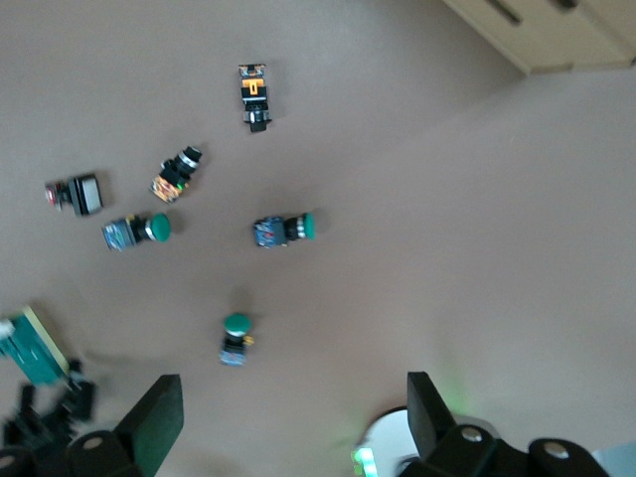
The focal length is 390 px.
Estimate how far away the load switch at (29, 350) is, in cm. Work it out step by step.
True size ≈ 12.5 cm
Edge pixels: (7, 318), (52, 385)
Size in the image = √((52 - 7)² + (385 - 318)²) = 81 px
Depth = focal length · true size / size in the image = 390 · 12.5 / 81 = 60.2 cm
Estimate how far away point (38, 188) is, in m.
0.509
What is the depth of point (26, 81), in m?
0.462
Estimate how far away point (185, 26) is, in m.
0.448
